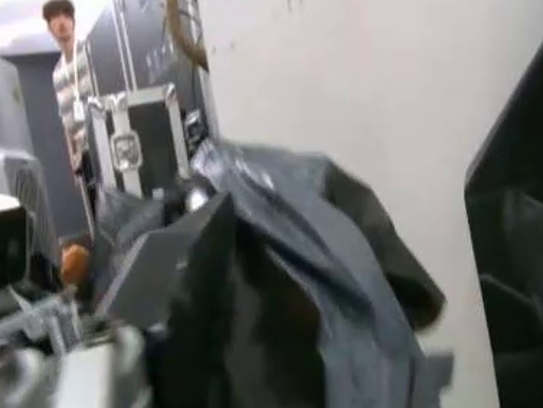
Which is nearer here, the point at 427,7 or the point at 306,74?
the point at 427,7

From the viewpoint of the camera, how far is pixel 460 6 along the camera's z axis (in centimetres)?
47.7

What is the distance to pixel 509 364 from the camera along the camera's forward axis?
43.5cm

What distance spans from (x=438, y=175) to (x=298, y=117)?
10.86 inches

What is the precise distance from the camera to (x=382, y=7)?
0.570 metres

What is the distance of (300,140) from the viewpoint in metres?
0.754

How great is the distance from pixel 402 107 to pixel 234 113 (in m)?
0.433

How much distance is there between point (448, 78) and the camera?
504 mm

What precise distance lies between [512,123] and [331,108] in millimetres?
305

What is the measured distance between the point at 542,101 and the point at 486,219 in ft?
0.310

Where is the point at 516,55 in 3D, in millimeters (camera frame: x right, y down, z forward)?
(238, -109, 433)

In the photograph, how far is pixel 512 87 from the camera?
1.443 feet

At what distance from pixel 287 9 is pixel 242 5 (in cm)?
13.7

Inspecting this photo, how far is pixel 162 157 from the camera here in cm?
143.7

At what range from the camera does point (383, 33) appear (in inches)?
22.59

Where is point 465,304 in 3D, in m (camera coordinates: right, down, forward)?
(0.228, 0.089, 0.526)

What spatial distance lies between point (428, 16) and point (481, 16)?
2.74 inches

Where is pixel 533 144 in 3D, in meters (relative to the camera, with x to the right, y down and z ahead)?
(0.236, -0.040, 0.398)

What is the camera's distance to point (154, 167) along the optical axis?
1.425 m
